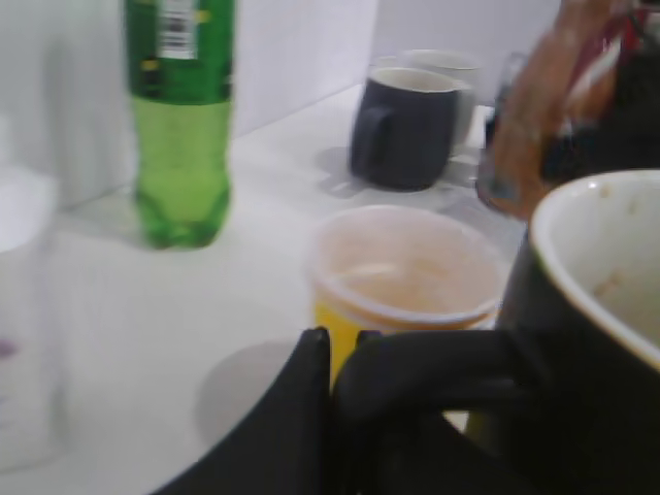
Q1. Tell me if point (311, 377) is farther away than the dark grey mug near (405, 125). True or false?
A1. false

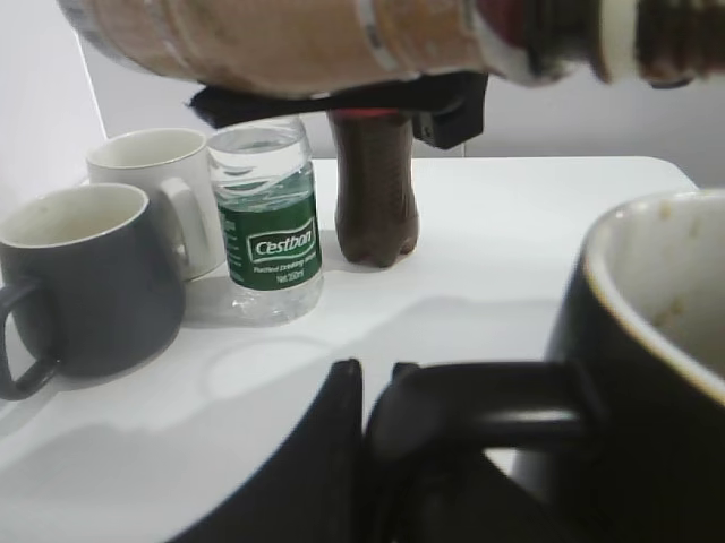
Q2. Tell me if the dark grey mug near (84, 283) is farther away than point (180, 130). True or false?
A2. false

